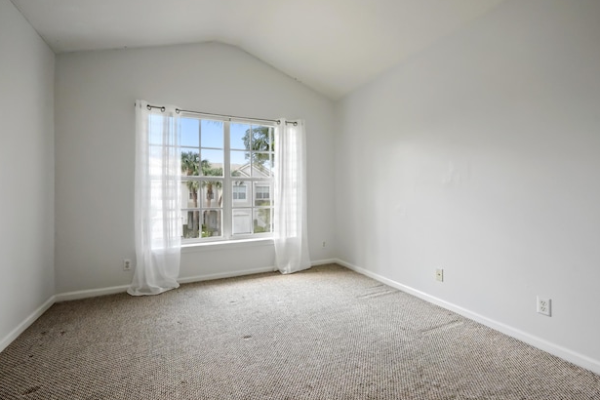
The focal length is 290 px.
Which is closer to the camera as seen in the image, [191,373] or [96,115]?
[191,373]

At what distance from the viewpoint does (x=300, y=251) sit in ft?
13.3

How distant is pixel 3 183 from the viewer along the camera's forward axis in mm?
2092

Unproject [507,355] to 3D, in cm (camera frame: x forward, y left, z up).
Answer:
(198, -140, -105)

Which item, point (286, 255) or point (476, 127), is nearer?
point (476, 127)

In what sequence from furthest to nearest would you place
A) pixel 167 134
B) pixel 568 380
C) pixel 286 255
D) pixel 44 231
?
pixel 286 255, pixel 167 134, pixel 44 231, pixel 568 380

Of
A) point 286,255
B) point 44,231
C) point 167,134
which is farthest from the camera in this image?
point 286,255

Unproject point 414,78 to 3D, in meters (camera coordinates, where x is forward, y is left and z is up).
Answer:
(3.04, -1.19, 1.26)

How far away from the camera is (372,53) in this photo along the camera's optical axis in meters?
3.15

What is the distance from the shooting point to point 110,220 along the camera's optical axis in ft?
10.4

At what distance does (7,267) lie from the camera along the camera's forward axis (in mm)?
2140

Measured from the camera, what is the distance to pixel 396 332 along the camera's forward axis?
2312 millimetres

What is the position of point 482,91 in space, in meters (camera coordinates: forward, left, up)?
(2.41, -1.50, 0.89)

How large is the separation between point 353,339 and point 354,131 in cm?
270

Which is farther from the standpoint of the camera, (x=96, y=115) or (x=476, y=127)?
(x=96, y=115)

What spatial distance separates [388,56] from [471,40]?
2.80ft

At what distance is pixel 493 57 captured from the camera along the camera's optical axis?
7.61 ft

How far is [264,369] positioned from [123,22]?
3.16 m

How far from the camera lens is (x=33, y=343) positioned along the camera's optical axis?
6.99 ft

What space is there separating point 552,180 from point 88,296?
167 inches

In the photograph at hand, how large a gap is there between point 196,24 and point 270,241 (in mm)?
2704

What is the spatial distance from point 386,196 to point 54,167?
11.6 feet

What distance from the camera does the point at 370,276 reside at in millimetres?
3730
